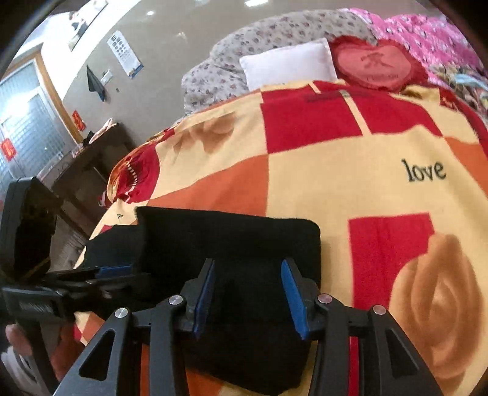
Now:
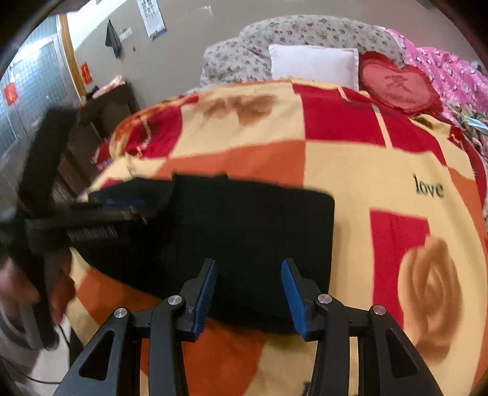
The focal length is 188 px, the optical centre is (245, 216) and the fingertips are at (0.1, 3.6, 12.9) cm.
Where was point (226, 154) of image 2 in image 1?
[195, 186]
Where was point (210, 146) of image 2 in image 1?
[182, 180]
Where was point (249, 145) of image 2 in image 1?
[214, 172]
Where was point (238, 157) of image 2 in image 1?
[206, 187]
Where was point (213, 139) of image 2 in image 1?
[184, 173]
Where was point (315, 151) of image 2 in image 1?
[279, 163]
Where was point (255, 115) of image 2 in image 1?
[219, 139]
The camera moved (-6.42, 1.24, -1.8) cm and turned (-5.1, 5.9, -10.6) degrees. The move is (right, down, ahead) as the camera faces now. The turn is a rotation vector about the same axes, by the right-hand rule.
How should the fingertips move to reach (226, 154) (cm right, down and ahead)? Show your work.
Same point in image 1: (195, 186)
Lens distortion: small
Corrected for the turn = (195, 186) rotated by (5.1, -5.9, 10.6) degrees = (181, 156)
Parallax in x = 181 - 226 = -45 px
Pixels from centre = 181 - 245 = -64 px
Depth = (focal length × move right - pixels from centre × move ahead) / parallax = (188 × (-6.42) - (-64) × (-1.8)) / (-45) = (-1206.96 - 115.2) / (-45) = -1322.16 / (-45) = 29.4 cm
Right of the camera ≈ -3.0 cm
Down from the camera ≈ -10.1 cm
From the fingertips = (right, down, depth) - fingertips = (-3.0, -10.1, 29.4) - (0.1, 3.6, 12.9) = (-3.1, -13.7, 16.5) cm
Between the fingers? no
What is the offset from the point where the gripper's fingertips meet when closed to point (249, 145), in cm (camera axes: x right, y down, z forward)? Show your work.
Same point in image 1: (214, 172)
Lens distortion: small
Corrected for the turn = (214, 172) rotated by (5.1, -5.9, 10.6) degrees = (203, 146)
Parallax in x = 203 - 249 = -46 px
Pixels from centre = 203 - 245 = -42 px
Depth = (focal length × move right - pixels from centre × move ahead) / parallax = (188 × (-6.42) - (-42) × (-1.8)) / (-46) = (-1206.96 - 75.6) / (-46) = -1282.56 / (-46) = 27.9 cm
Right of the camera ≈ 0.6 cm
Down from the camera ≈ -11.1 cm
From the fingertips = (right, down, depth) - fingertips = (0.6, -11.1, 27.9) - (0.1, 3.6, 12.9) = (0.5, -14.7, 15.0) cm
Between the fingers? no
